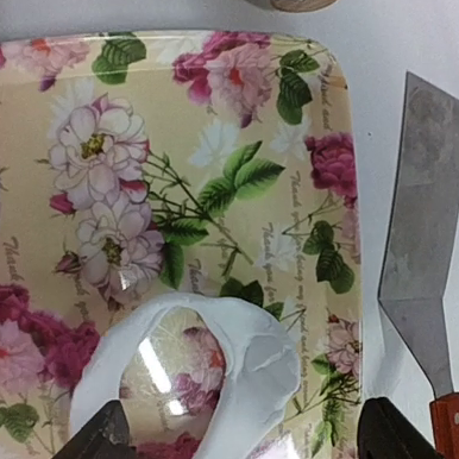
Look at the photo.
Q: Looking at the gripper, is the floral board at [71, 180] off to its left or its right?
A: left
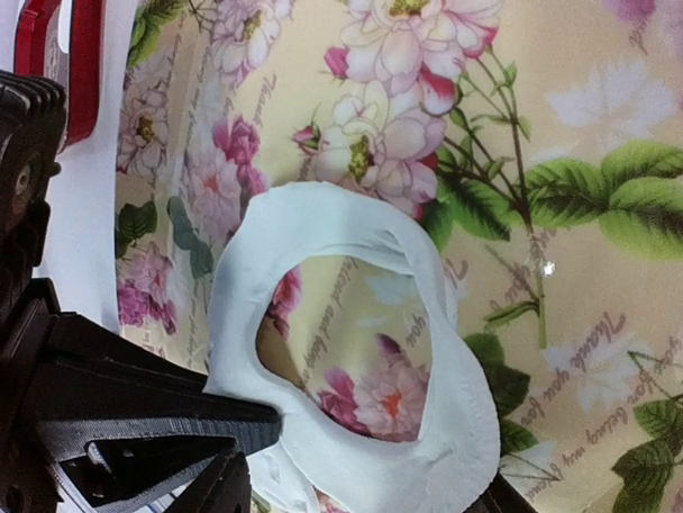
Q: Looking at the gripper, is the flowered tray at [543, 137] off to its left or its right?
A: right
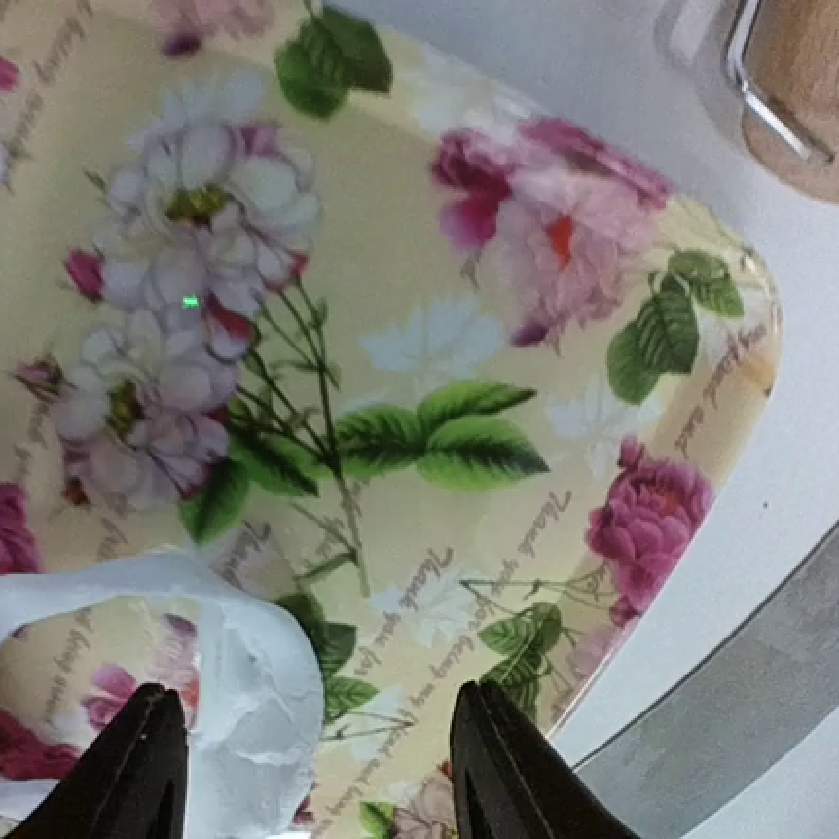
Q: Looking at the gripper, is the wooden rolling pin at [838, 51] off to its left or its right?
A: right
